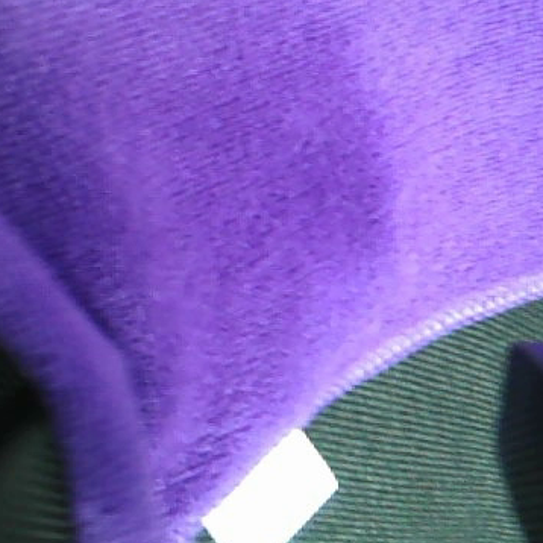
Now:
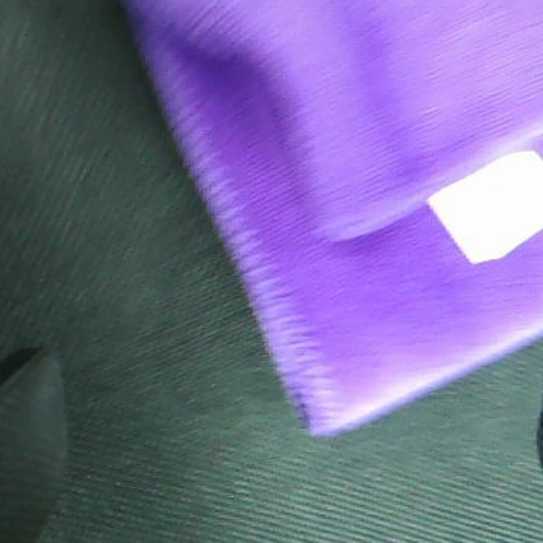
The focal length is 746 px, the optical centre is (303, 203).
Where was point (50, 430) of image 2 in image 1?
on the gripper
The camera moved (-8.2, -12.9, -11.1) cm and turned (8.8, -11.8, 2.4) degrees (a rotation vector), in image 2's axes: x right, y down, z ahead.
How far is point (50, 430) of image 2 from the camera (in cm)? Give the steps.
In image 1: it moves with the camera, so can't triangulate
Estimated depth ≈ 11.2 cm
